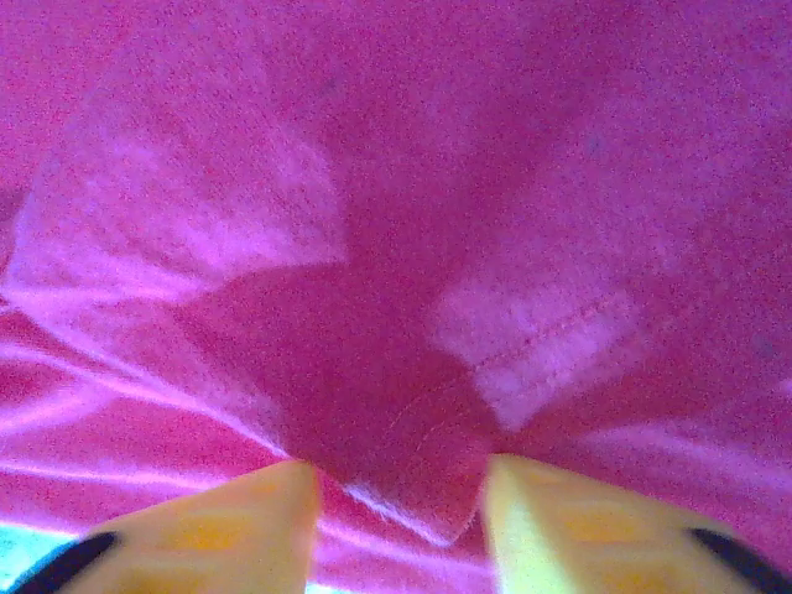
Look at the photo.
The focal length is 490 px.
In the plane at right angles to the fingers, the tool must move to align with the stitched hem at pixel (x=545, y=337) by 0.025 metres right and 0.030 metres up.
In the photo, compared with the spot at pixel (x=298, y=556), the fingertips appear higher.
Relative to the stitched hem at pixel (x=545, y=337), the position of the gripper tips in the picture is lower.
